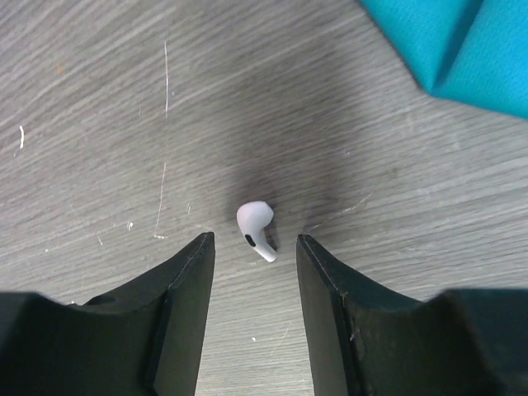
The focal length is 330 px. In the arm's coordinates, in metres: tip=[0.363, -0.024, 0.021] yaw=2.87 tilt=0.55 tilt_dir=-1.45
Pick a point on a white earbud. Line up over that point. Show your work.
White earbud: pixel (253, 214)
Going straight down, the gripper lands at: (254, 240)
Error right in the image ≈ 0.000 m
Error up in the image ≈ 0.012 m
Image right, in the arm's axes = (cos(yaw), sin(yaw)) = (cos(2.87), sin(2.87)) = (-0.963, 0.268)
Image up, in the arm's axes = (-sin(yaw), cos(yaw)) = (-0.268, -0.963)
Move = error right × image right + error up × image up = 0.000 × (-0.963, 0.268) + 0.012 × (-0.268, -0.963) = (-0.003, -0.012) m
Goal = tip + move = (0.363, -0.024) + (-0.003, -0.012) = (0.360, -0.036) m
Length of the move = √((-0.003)² + (-0.012)²) = 0.012 m
Lined up to begin with (within 0.02 m)? 0.012 < 0.02, so yes
